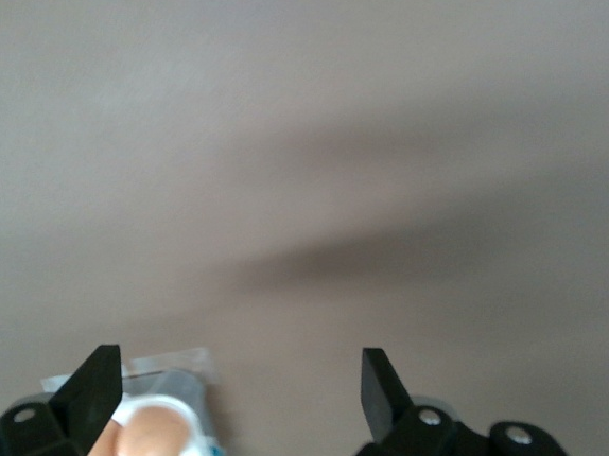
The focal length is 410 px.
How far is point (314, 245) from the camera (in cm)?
26.5
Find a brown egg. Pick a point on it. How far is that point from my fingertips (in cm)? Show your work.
Where the fingertips would meet: pixel (244, 356), depth ~ 16.4 cm
Brown egg: pixel (155, 434), depth ~ 25.8 cm
Forward = object depth - fingertip depth = 25.8 - 16.4 = 9.4 cm
Right of the fingertips ~ -6.3 cm
Down from the fingertips ~ 8.4 cm
Distance = sqrt(forward**2 + right**2 + down**2) = sqrt(9.4**2 + (-6.3)**2 + 8.4**2) = 14.1 cm
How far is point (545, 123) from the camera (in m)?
0.24
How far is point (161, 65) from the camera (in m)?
0.25
